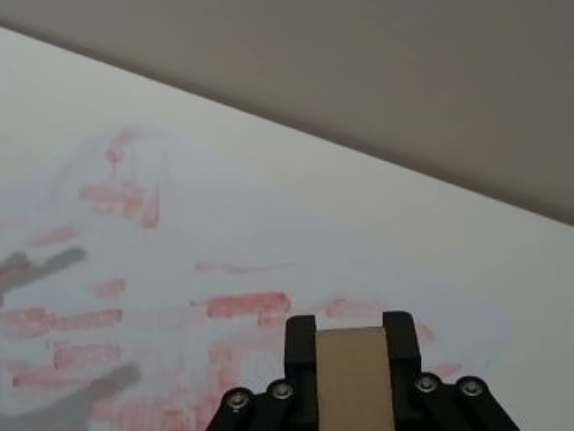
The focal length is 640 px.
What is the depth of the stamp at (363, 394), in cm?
14.7
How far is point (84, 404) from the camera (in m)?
0.287
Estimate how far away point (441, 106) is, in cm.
37.5
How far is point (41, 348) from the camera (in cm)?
30.9
